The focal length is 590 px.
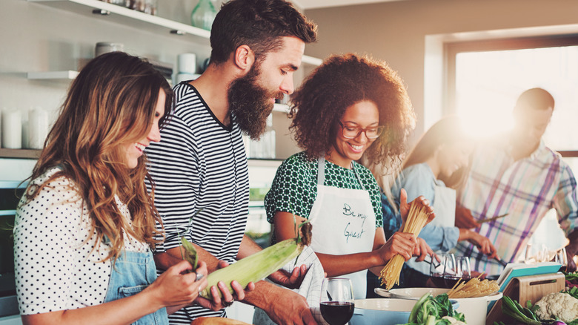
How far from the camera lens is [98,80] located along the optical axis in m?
1.22

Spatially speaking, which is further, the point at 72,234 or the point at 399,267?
the point at 399,267

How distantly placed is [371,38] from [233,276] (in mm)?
3555

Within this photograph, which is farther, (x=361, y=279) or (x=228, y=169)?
(x=361, y=279)

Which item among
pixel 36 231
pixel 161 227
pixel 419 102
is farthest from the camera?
pixel 419 102

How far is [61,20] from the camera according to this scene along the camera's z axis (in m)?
3.04

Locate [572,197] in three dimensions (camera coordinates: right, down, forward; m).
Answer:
(1.79, 0.22, 3.72)

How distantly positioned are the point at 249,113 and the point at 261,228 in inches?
88.9

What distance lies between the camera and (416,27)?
4.39 metres

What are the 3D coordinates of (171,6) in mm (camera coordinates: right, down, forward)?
(-743, -987, 3727)

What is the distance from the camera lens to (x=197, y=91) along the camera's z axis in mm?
1594

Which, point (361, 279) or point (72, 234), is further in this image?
point (361, 279)

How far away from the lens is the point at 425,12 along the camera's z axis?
4.35 m

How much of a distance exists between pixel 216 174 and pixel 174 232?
22 centimetres

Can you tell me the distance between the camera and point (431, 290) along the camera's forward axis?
1.59 metres

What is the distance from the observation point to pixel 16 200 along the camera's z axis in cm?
246

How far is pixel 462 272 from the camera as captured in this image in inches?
66.8

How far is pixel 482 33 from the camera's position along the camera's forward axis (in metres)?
4.30

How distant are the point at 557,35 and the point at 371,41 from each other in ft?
4.41

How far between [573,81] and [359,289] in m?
3.07

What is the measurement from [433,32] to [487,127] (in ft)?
2.74

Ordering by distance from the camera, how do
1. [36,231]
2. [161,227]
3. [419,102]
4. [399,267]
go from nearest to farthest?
1. [36,231]
2. [161,227]
3. [399,267]
4. [419,102]

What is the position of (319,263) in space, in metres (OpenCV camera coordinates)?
(0.08, 0.27, 1.60)
